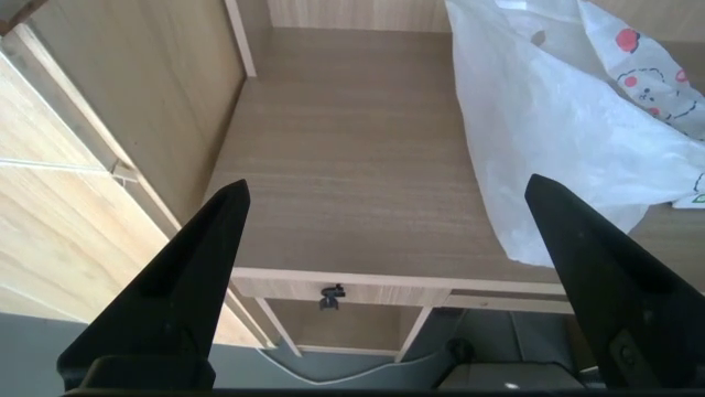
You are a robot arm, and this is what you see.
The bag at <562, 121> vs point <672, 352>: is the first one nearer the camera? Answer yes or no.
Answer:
No
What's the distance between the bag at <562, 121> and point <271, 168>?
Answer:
13.1 in
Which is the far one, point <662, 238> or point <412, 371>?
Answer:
Point <412, 371>
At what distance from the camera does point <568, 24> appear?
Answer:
16.6 in
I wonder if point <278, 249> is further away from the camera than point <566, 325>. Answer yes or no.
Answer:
No
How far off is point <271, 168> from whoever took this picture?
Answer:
18.9 in
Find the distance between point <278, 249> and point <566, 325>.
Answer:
39.5 in
